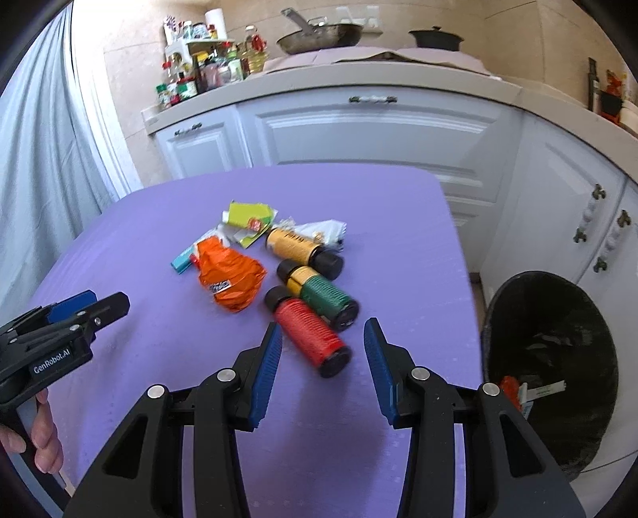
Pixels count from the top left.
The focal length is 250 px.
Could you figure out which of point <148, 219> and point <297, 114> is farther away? point <297, 114>
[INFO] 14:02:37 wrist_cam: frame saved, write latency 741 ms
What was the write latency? 741 ms
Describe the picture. Black gripper jaws reach over a purple table holding small bottles and crumpled wrappers, with white cabinets, a counter and a black-lined bin around it.
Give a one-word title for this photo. Kitchen
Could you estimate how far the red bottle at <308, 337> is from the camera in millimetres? 132 mm
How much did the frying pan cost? The photo can't tell me what the pan cost.
